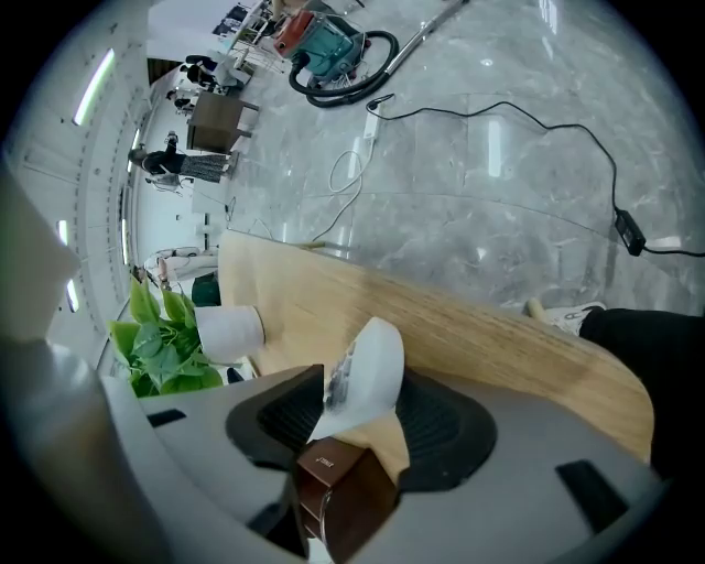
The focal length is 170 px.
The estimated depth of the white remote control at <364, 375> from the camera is 7.6cm.
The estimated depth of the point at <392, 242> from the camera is 57.1cm.
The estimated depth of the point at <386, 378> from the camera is 7.3cm.
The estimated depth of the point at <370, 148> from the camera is 55.9cm.
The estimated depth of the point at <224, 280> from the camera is 44.5cm.
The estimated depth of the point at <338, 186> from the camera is 69.2cm.
